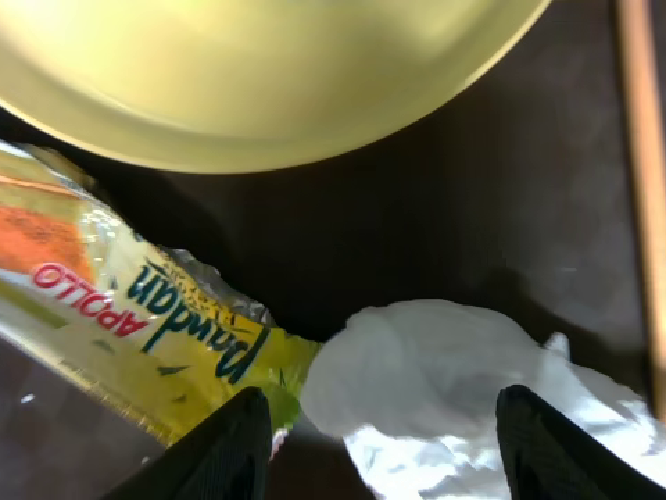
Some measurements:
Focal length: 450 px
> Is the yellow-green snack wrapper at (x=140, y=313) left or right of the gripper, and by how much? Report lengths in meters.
0.063 m to the left.
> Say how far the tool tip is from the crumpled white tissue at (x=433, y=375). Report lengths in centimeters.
1.6 cm.
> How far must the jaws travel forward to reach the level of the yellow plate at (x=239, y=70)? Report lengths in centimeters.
6.0 cm.
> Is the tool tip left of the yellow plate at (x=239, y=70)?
Nope.
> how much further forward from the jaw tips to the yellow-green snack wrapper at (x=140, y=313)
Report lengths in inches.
1.2 in.
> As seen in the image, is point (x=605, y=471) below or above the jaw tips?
Below.
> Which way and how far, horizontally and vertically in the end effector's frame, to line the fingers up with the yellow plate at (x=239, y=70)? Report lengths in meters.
0.037 m to the left / 0.063 m up.
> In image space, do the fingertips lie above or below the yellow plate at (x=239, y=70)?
Below.
